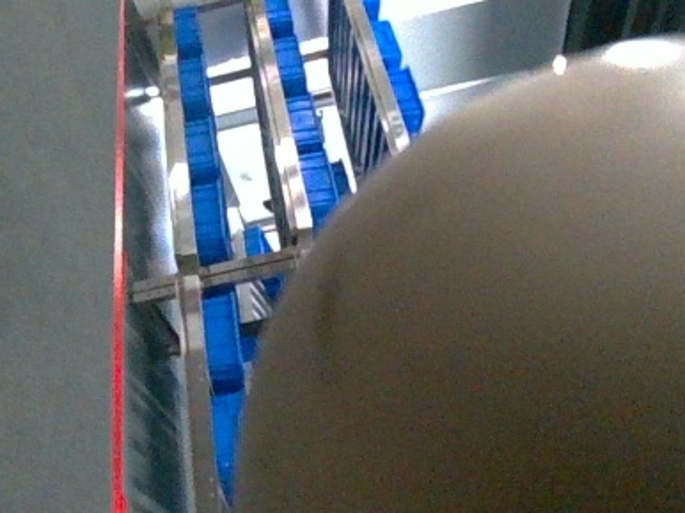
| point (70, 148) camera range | 26.6 in |
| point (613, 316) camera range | 2.6 in |
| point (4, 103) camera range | 21.5 in |
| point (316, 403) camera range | 3.2 in |
